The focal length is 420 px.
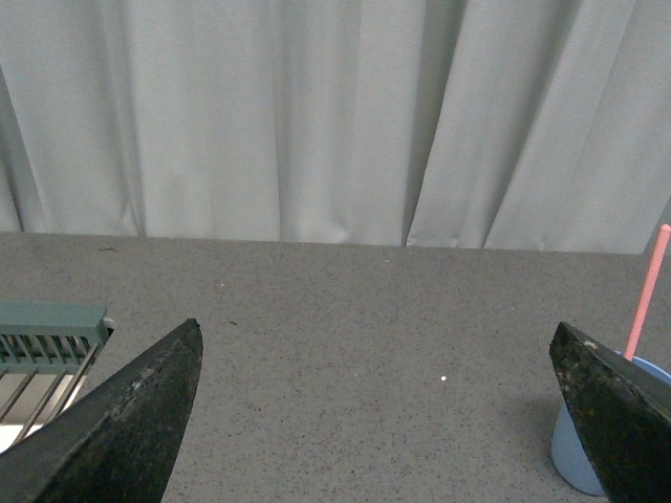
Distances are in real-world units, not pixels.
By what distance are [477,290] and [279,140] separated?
34.6cm

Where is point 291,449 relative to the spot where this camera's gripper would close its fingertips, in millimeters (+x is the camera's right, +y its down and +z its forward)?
(-48, 150, 272)

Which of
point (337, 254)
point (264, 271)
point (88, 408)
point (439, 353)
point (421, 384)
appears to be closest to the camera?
point (88, 408)

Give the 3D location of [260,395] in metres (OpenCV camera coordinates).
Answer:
(-0.075, 0.138, 0.418)

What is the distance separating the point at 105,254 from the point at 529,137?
2.036 feet

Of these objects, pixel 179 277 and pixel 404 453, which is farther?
pixel 179 277

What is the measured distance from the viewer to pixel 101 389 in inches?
2.88

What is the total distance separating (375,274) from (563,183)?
0.304 meters

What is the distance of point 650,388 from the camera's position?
0.244 feet

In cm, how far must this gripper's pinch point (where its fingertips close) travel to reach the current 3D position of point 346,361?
37.2

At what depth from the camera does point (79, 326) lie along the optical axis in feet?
1.561

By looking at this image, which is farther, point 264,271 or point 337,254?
point 337,254

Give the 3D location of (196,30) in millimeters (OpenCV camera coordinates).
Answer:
(-166, -271, 496)

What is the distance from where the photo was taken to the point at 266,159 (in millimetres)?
581

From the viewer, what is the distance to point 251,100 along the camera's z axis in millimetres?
538

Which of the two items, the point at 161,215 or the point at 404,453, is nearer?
the point at 404,453

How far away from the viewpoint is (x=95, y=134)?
57.5 cm

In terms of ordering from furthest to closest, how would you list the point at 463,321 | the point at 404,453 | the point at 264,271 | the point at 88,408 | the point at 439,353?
1. the point at 264,271
2. the point at 463,321
3. the point at 439,353
4. the point at 404,453
5. the point at 88,408

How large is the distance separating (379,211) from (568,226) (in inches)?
12.22

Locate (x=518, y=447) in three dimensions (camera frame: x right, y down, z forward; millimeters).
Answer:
(171, 178, 388)

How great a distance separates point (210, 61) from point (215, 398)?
1.301 feet

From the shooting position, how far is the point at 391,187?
23.77 inches

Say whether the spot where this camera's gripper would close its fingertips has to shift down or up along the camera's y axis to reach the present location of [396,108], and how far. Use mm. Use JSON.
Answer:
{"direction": "up", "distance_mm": 215}

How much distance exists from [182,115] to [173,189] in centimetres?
11.1

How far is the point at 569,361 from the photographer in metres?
0.092

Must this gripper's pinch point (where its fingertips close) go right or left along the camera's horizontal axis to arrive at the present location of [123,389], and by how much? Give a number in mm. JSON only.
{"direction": "left", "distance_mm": 46}

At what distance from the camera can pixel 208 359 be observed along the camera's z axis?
453mm
